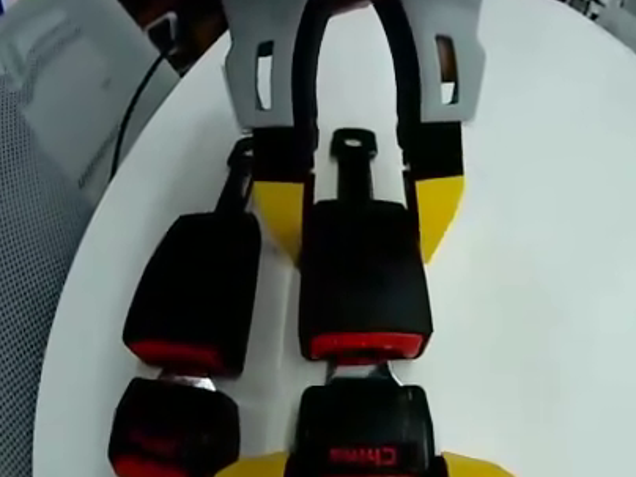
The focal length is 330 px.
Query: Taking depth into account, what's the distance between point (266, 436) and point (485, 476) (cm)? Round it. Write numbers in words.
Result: nine centimetres
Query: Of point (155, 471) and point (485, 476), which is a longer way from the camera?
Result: point (155, 471)
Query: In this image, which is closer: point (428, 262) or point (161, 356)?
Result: point (161, 356)
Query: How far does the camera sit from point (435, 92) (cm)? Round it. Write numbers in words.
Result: twelve centimetres
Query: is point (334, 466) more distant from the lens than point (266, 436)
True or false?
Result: false
